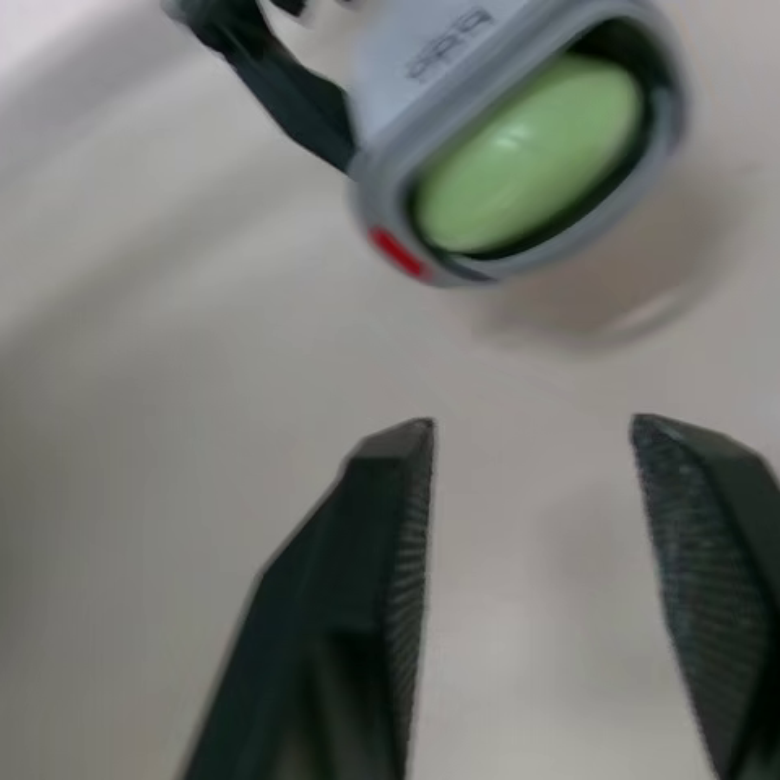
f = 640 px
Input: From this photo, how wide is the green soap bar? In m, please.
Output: 0.024
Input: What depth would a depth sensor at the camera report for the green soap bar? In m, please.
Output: 0.126
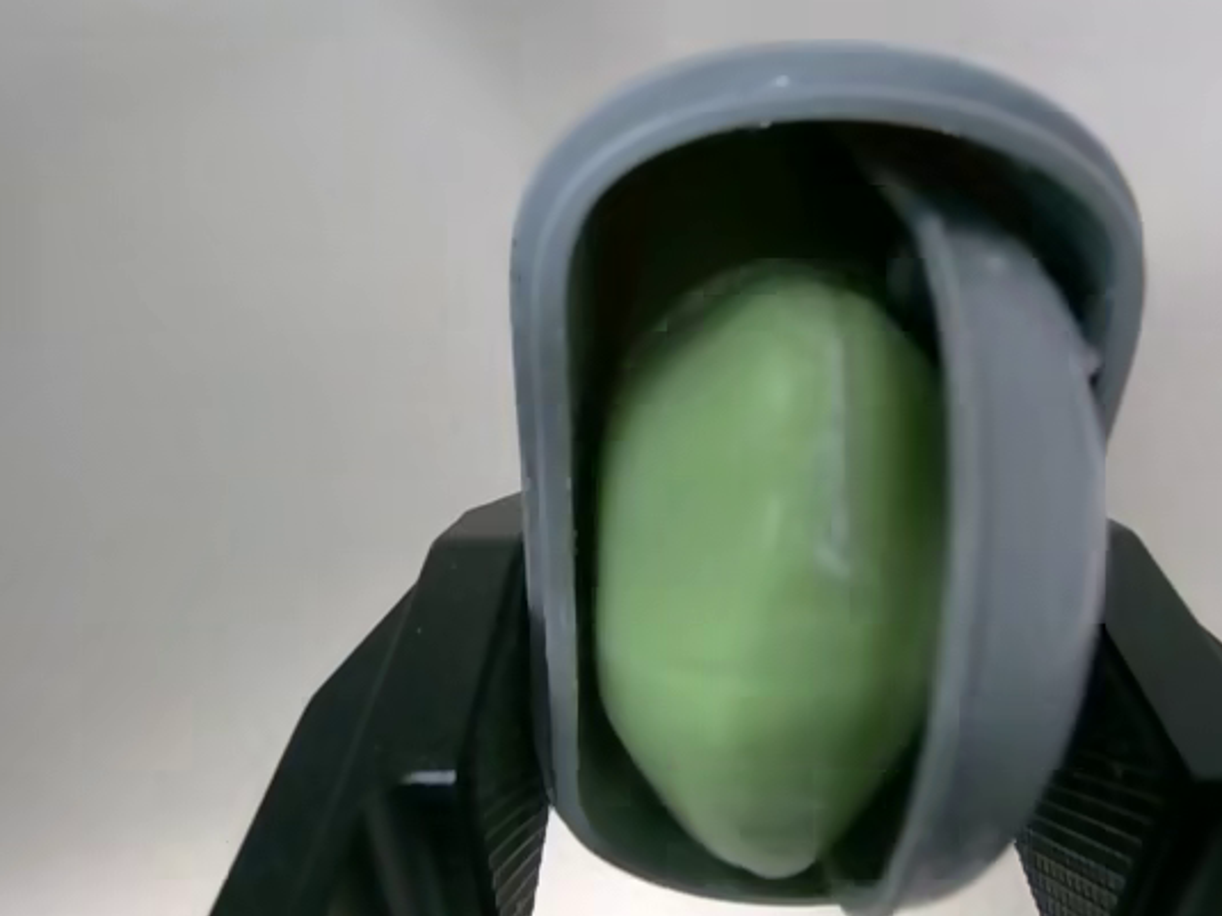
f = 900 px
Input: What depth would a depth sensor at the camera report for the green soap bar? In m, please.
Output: 0.055
